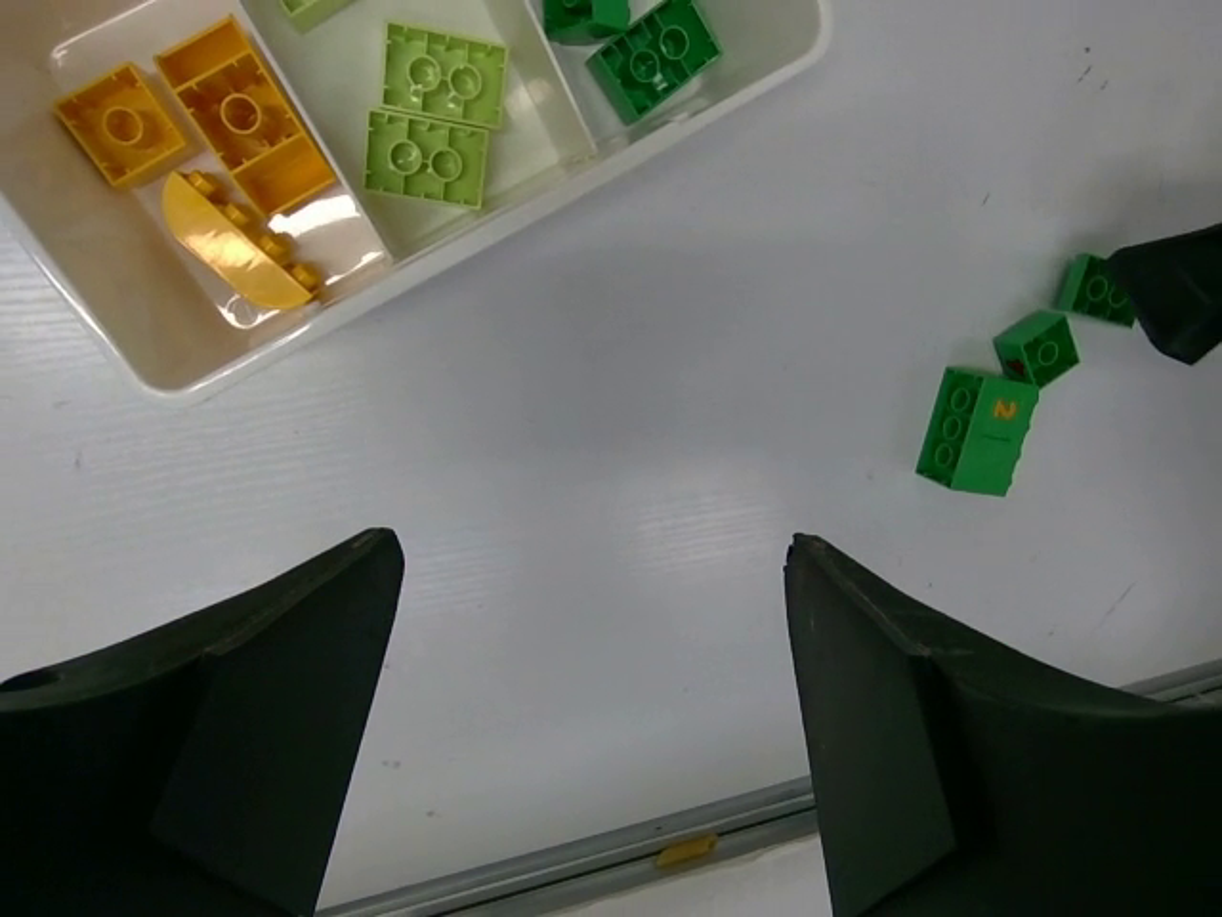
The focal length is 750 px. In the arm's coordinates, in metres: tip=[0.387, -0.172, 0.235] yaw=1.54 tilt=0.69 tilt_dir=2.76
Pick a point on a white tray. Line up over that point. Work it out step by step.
White tray: at (163, 316)
Spot straight below the gripper: (474, 390)
Offset right in the picture ≈ -0.115 m
Offset up in the picture ≈ 0.038 m
Picture right, in the arm's axes = (cos(yaw), sin(yaw)) = (cos(1.54), sin(1.54)) = (0.031, 1.000)
Picture up, in the arm's axes = (-sin(yaw), cos(yaw)) = (-1.000, 0.031)
Move = offset right × picture right + offset up × picture up = -0.115 × (0.031, 1.000) + 0.038 × (-1.000, 0.031) = (-0.042, -0.114) m
Target = tip + move = (0.387, -0.172) + (-0.042, -0.114) = (0.345, -0.286) m
Length of the move = √((-0.042)² + (-0.114)²) = 0.121 m
Lined up before moving (within 0.02 m)? 0.121 ≥ 0.02, so no
